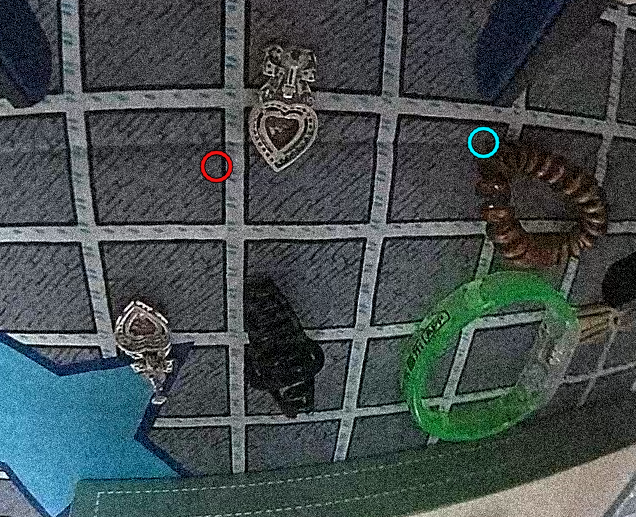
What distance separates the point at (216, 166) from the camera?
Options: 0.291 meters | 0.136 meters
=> 0.136 meters
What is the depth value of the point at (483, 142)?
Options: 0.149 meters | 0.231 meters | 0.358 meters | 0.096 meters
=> 0.149 meters
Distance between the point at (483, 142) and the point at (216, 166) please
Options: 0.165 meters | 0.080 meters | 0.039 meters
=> 0.080 meters
